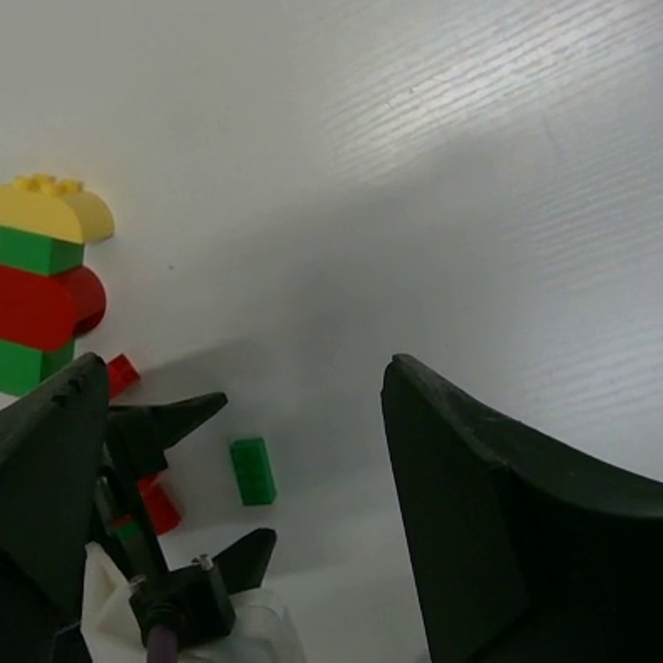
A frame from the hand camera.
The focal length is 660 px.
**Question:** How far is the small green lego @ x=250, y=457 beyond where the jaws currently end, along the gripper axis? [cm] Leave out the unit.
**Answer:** 6.4

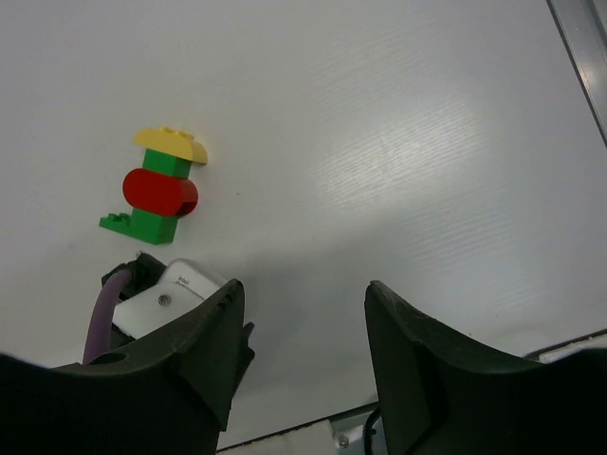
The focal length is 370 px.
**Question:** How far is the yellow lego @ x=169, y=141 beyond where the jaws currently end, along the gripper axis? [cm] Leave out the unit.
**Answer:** 19.7

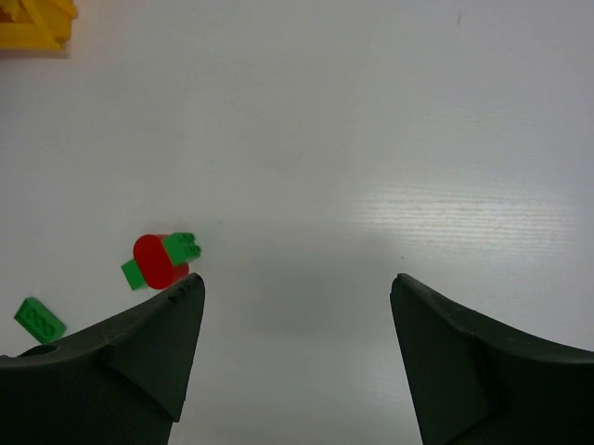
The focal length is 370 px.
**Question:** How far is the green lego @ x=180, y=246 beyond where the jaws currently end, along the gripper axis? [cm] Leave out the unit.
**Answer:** 16.1

